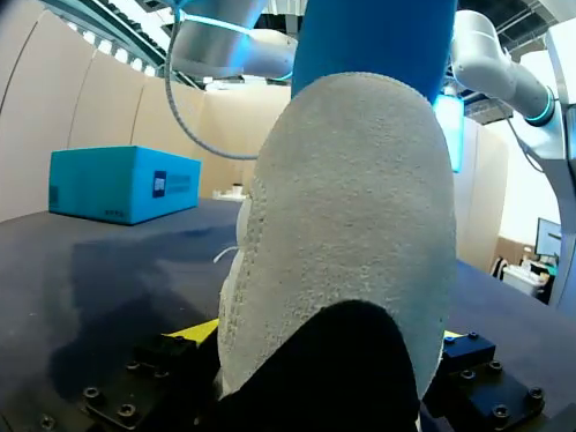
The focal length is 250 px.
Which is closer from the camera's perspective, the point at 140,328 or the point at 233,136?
the point at 140,328

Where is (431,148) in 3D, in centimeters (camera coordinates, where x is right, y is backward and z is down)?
(3.8, -5.6, -1.9)

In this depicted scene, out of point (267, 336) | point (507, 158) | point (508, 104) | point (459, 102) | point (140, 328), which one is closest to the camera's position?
point (267, 336)

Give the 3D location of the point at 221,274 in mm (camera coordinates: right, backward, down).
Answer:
(-71, -244, 60)

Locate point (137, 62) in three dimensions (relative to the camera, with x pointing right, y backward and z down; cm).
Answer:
(-338.4, -380.2, -334.2)

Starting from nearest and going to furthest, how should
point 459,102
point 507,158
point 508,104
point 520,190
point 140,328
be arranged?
point 140,328
point 508,104
point 459,102
point 520,190
point 507,158

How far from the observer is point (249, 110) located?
92.19 inches

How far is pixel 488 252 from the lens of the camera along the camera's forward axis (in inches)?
83.27

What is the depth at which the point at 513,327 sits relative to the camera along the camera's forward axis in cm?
14.2

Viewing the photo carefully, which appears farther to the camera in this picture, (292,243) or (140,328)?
(140,328)

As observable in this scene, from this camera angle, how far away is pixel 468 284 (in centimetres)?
26.7

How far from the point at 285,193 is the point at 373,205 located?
0.068 feet

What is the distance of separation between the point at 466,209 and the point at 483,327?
247.1 cm

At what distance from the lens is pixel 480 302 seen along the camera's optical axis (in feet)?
0.681

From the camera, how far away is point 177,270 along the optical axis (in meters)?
0.231

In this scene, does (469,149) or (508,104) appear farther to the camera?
(469,149)

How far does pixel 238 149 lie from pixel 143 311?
2398mm

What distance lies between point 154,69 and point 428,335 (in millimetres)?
6111

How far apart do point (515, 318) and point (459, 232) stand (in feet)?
7.852

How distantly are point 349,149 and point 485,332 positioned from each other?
0.706 ft

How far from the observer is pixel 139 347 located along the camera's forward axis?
0.199 ft

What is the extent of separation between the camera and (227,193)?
197.6cm

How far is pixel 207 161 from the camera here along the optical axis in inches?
98.16
